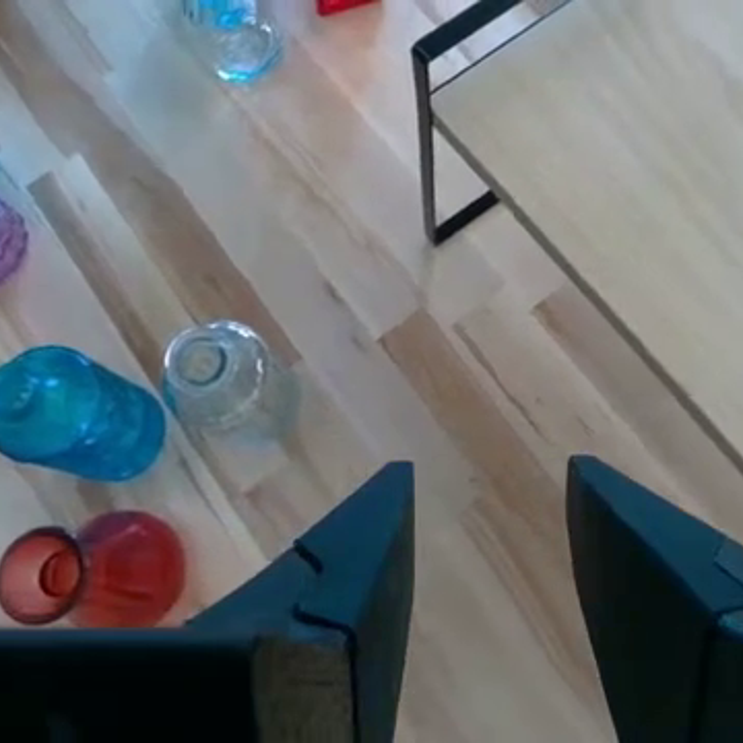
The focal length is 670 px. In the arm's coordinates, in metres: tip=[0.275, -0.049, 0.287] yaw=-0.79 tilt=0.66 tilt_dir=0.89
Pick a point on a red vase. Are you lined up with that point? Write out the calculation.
Red vase: pixel (100, 576)
Spot straight below the gripper: (489, 552)
Error right in the picture ~ -0.192 m
Error up in the picture ~ -0.016 m
Picture right, in the arm's axes = (cos(yaw), sin(yaw)) = (cos(-0.79), sin(-0.79)) = (0.704, -0.710)
Picture up, in the arm's axes = (-sin(yaw), cos(yaw)) = (0.710, 0.704)
Move = error right * picture right + error up * picture up = -0.192 * (0.704, -0.710) + (-0.016) * (0.710, 0.704) = (-0.147, 0.125) m
Target = tip + move = (0.275, -0.049) + (-0.147, 0.125) = (0.128, 0.076) m
Length of the move = sqrt((-0.147)**2 + 0.125**2) = 0.193 m
Lined up (within 0.02 m)? 0.193 >= 0.02, so no
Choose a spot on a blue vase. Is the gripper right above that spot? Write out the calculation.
Blue vase: pixel (73, 422)
Spot straight below the gripper: (489, 552)
Error right in the picture ~ -0.211 m
Error up in the picture ~ 0.060 m
Picture right, in the arm's axes = (cos(yaw), sin(yaw)) = (cos(-0.79), sin(-0.79)) = (0.704, -0.710)
Picture up, in the arm's axes = (-sin(yaw), cos(yaw)) = (0.710, 0.704)
Move = error right * picture right + error up * picture up = -0.211 * (0.704, -0.710) + 0.060 * (0.710, 0.704) = (-0.106, 0.192) m
Target = tip + move = (0.275, -0.049) + (-0.106, 0.192) = (0.169, 0.143) m
Length of the move = sqrt((-0.106)**2 + 0.192**2) = 0.219 m
Lined up (within 0.02 m)? 0.219 >= 0.02, so no
